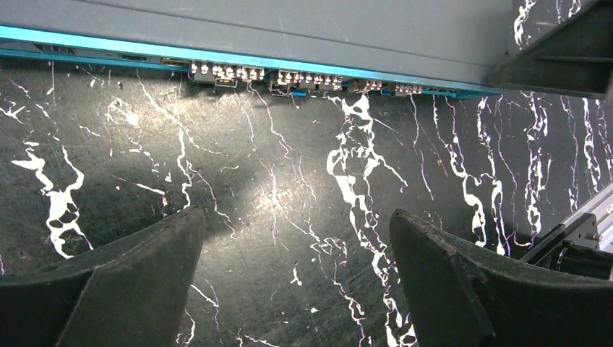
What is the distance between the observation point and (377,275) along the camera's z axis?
0.288 metres

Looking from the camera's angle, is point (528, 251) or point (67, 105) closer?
point (67, 105)

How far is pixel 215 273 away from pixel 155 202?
6.5cm

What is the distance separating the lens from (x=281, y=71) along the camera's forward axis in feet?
0.643

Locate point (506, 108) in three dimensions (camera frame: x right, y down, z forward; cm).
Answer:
(23.7, -7.8, 35.7)

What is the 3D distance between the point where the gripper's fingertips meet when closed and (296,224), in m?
0.099

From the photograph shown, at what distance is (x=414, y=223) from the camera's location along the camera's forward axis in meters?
0.121

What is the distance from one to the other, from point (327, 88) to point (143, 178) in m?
0.136

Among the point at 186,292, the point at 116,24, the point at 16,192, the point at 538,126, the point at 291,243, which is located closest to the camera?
the point at 186,292

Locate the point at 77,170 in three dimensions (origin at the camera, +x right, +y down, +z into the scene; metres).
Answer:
(-0.130, -0.003, 0.181)

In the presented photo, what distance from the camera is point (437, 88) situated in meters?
0.277

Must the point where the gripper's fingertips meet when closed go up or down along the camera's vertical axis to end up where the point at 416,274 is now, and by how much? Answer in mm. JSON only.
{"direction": "down", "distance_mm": 19}

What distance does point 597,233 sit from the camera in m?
0.466

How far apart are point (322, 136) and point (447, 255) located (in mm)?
171

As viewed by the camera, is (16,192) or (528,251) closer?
(16,192)

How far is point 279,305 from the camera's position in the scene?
0.245 m

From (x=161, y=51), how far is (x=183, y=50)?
11 mm

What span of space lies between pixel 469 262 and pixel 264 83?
0.185 metres

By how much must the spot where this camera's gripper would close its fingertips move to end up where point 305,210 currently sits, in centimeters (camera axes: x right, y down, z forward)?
(0.6, 0.9, 10.0)

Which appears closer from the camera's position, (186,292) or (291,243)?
(186,292)

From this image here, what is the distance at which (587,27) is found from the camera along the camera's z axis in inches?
8.22

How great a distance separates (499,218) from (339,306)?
9.11 inches

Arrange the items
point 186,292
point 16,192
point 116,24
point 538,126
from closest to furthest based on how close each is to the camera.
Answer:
point 186,292
point 116,24
point 16,192
point 538,126

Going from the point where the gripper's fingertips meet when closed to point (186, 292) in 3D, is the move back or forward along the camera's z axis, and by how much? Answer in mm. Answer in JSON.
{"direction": "back", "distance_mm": 22}

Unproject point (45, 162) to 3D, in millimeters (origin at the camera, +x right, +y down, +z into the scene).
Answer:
(-144, -8, 174)

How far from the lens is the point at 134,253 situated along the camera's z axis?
8.9 cm

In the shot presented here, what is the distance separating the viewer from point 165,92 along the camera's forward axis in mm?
198
